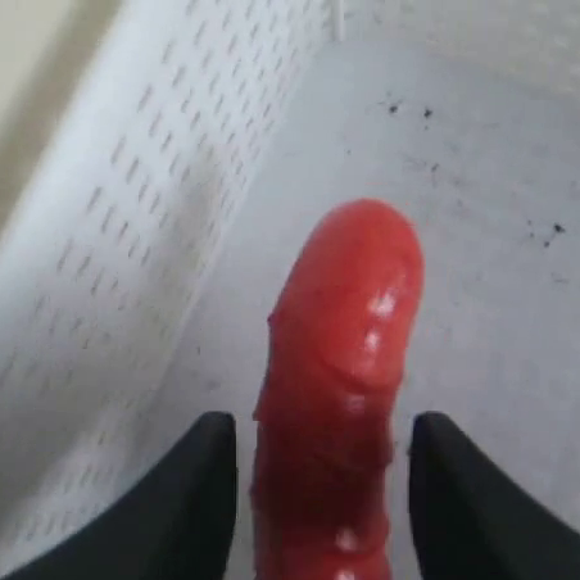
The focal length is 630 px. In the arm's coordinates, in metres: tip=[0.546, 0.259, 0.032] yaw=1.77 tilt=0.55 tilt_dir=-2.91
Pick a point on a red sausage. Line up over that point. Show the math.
Red sausage: at (343, 334)
Going straight down, the gripper lands at: (328, 460)
Gap right in the picture ~ 0.001 m
Gap up in the picture ~ 0.021 m
Picture right, in the arm's axes = (cos(yaw), sin(yaw)) = (cos(1.77), sin(1.77)) = (-0.198, 0.980)
Picture up, in the arm's axes = (-sin(yaw), cos(yaw)) = (-0.980, -0.198)
Move = gap right * picture right + gap up * picture up = 0.001 * (-0.198, 0.980) + 0.021 * (-0.980, -0.198) = (-0.021, -0.003) m
Goal = tip + move = (0.546, 0.259) + (-0.021, -0.003) = (0.525, 0.256) m
Length of the move = sqrt((-0.021)**2 + (-0.003)**2) = 0.021 m
Lined up already (within 0.02 m)? 0.021 >= 0.02, so no
